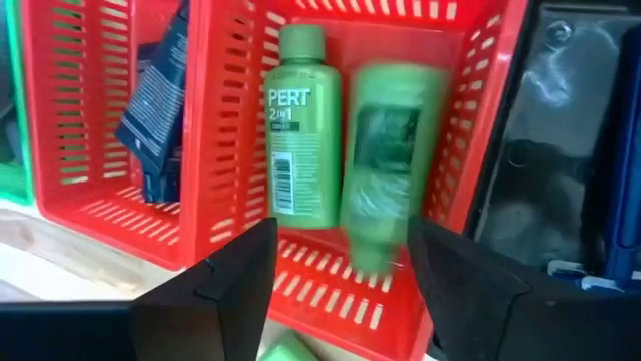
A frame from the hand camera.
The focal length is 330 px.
Should the gripper translate right or left in the image frame to decrease separation from the red basket at 471,120? -> Right.
Does the green bottle lie to the left of the gripper? -> No.
